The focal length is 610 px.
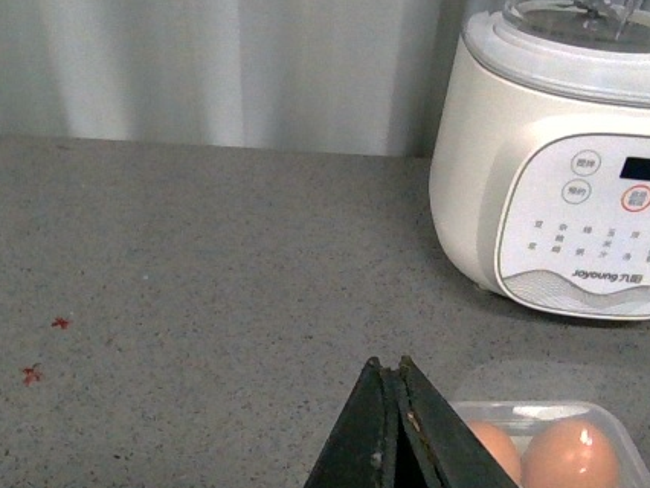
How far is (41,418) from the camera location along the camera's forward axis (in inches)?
13.23

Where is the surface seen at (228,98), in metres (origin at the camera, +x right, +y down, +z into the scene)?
(-0.098, -0.147, 0.616)

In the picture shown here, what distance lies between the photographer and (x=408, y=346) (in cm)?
40.4

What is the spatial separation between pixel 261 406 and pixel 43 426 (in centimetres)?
12.0

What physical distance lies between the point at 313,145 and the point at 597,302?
35.2 centimetres

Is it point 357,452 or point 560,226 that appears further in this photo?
point 560,226

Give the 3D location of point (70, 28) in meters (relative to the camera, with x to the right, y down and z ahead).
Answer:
(-0.244, -0.207, 0.585)

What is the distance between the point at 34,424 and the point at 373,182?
0.376m

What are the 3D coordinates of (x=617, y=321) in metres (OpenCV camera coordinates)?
(0.214, 0.056, 0.442)

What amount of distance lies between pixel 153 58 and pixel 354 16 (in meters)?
0.205

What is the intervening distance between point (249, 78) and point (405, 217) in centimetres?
21.2

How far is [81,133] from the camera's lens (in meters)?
0.649

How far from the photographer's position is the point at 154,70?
2.026 feet

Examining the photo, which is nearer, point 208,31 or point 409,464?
point 409,464

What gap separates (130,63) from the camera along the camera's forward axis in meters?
0.612

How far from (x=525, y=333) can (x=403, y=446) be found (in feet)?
1.219

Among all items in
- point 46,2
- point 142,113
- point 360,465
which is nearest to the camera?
point 360,465

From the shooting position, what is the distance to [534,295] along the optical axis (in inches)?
15.98

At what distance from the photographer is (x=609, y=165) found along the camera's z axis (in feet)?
1.158

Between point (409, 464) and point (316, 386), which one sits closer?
point (409, 464)

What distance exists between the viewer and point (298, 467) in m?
0.319

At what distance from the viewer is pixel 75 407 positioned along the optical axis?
344mm

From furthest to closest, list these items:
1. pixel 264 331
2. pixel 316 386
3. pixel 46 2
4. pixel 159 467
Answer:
pixel 46 2
pixel 264 331
pixel 316 386
pixel 159 467
